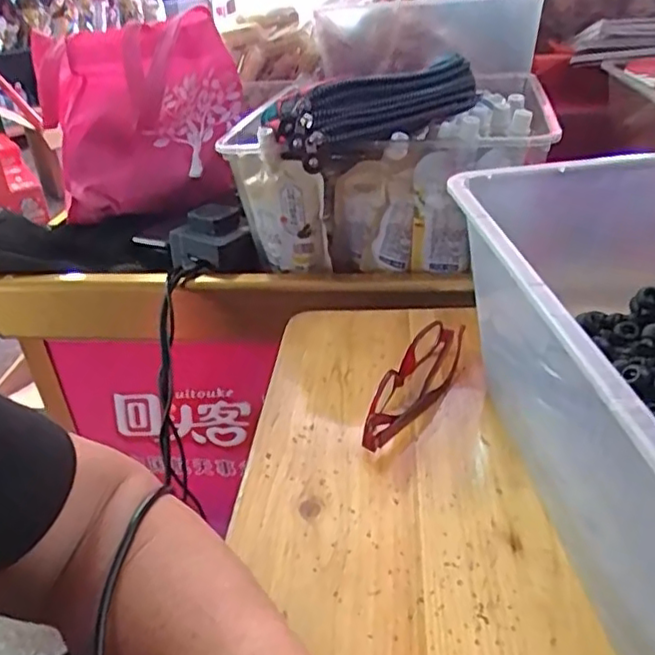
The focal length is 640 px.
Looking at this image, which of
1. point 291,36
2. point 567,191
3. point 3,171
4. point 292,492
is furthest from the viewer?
point 3,171

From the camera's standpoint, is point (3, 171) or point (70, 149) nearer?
point (70, 149)

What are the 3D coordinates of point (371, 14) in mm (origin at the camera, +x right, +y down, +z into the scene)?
(52, -370, 747)

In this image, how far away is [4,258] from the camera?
66.1 centimetres

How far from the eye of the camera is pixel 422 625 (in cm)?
29.5

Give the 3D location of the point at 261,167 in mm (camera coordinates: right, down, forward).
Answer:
(-59, -144, 570)

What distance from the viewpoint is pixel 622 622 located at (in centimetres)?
25.3

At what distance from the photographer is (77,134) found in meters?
0.760

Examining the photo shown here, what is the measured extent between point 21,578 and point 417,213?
1.350ft

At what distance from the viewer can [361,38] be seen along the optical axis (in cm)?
78.5

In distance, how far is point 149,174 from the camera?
0.766m

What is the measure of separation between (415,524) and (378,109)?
343 mm

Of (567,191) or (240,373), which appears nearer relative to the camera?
(567,191)

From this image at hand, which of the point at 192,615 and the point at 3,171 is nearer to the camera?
the point at 192,615

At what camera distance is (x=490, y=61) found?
76.6 centimetres

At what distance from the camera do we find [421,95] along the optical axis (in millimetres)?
543

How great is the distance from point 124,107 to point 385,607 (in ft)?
2.121

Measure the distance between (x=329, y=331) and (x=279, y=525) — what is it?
0.632 ft

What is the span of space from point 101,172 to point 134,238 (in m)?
0.110

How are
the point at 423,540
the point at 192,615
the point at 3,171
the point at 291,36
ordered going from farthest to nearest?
the point at 3,171 > the point at 291,36 > the point at 423,540 > the point at 192,615

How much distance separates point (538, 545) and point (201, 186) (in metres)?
0.591

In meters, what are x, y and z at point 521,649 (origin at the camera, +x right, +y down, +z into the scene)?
(0.085, 0.141, 0.281)

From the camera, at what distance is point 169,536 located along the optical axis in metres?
0.273
